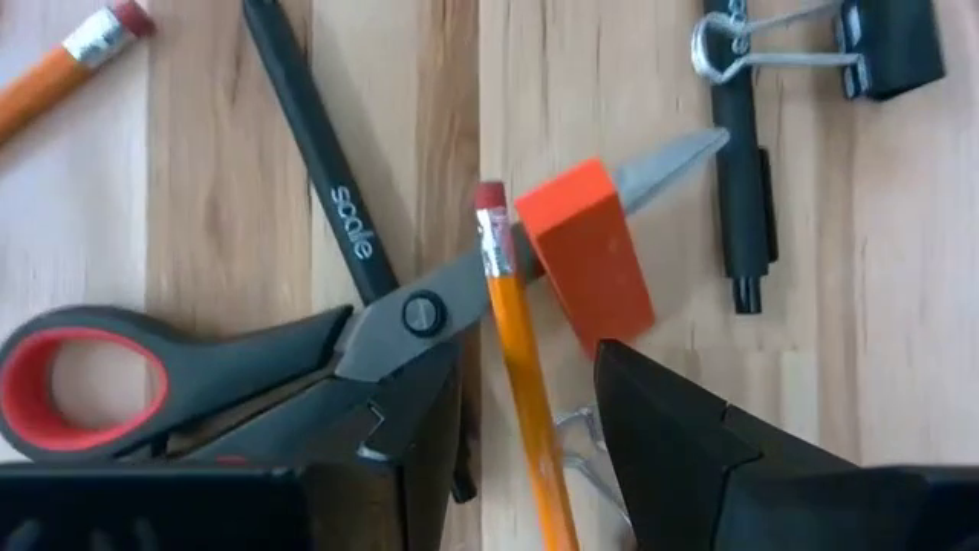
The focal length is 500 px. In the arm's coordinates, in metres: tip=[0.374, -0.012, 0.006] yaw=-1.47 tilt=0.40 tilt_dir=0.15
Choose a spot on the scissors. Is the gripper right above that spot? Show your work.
Scissors: at (276, 343)
Where the gripper would land: (538, 366)
Gap right in the image ≈ -0.062 m
Gap up in the image ≈ 0.004 m
Image right, in the arm's axes = (cos(yaw), sin(yaw)) = (cos(-1.47), sin(-1.47)) = (0.101, -0.995)
Image up, in the arm's axes = (-sin(yaw), cos(yaw)) = (0.995, 0.101)
Move = gap right * image right + gap up * image up = -0.062 * (0.101, -0.995) + 0.004 * (0.995, 0.101) = (-0.002, 0.062) m
New position = tip + move = (0.374, -0.012) + (-0.002, 0.062) = (0.372, 0.050) m
Distance to move = sqrt((-0.002)^2 + 0.062^2) = 0.062 m
Lined up (within 0.02 m)? 0.062 >= 0.02, so no
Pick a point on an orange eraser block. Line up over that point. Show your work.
Orange eraser block: at (586, 251)
Where the gripper would land: (538, 366)
Gap right in the image ≈ 0.011 m
Gap up in the image ≈ 0.025 m
Image right, in the arm's axes = (cos(yaw), sin(yaw)) = (cos(-1.47), sin(-1.47)) = (0.101, -0.995)
Image up, in the arm's axes = (-sin(yaw), cos(yaw)) = (0.995, 0.101)
Move = gap right * image right + gap up * image up = 0.011 * (0.101, -0.995) + 0.025 * (0.995, 0.101) = (0.026, -0.008) m
New position = tip + move = (0.374, -0.012) + (0.026, -0.008) = (0.400, -0.020) m
Distance to move = sqrt(0.026^2 + (-0.008)^2) = 0.027 m
Lined up before moving (within 0.02 m)? 0.027 >= 0.02, so no
